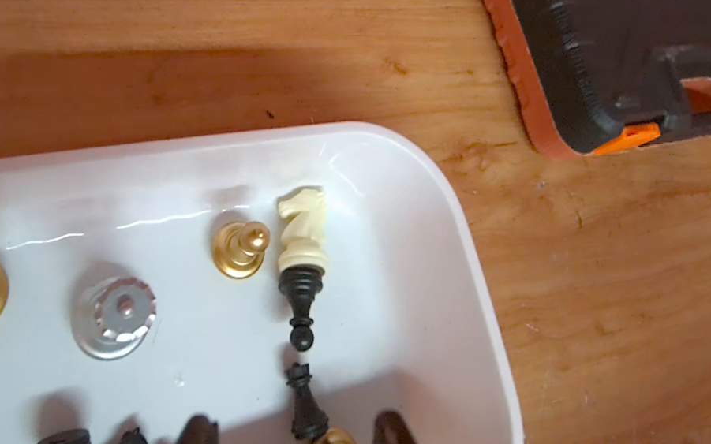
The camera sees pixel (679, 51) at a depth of 0.364 m.
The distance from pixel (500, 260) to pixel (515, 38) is 0.137 m.
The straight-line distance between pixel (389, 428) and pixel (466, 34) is 0.316 m.
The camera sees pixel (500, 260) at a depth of 0.334 m.
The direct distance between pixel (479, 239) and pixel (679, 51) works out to 0.183 m.
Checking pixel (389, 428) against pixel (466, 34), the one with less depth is pixel (389, 428).
